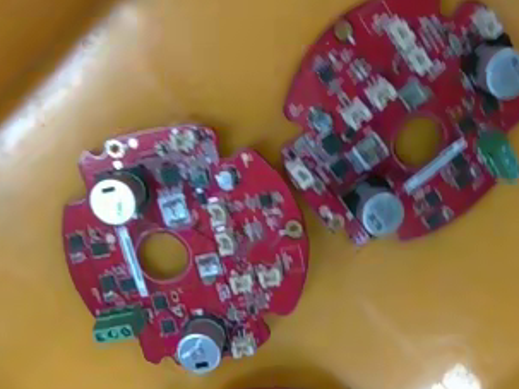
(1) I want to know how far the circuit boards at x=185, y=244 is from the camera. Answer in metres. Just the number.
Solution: 0.248
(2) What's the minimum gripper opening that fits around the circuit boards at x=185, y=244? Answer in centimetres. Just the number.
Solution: 9.0
